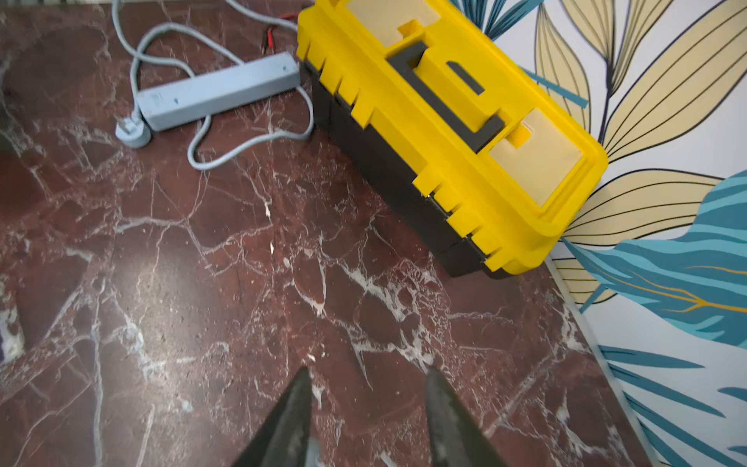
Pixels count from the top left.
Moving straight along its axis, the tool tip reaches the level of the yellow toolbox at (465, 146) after 19.0 cm.
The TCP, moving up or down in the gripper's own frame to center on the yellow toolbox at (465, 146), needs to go 4.3 cm up.
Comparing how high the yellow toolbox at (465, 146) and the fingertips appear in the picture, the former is higher.
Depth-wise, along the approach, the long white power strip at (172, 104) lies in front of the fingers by 33.3 cm.
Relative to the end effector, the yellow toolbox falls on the right.
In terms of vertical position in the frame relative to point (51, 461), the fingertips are further up.
